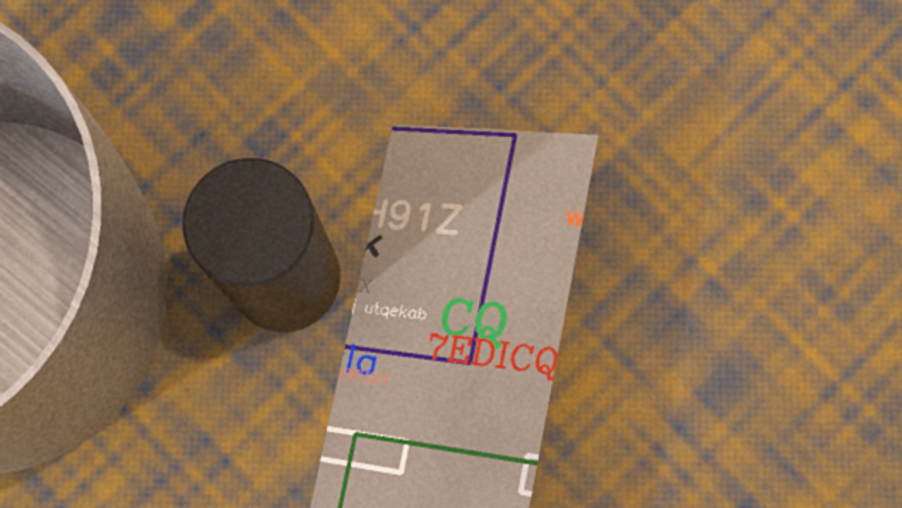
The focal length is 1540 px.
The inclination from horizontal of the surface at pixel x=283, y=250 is 0 deg.
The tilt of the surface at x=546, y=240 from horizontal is 24 deg.
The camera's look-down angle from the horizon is 78 deg.
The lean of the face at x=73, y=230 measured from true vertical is 90 deg.
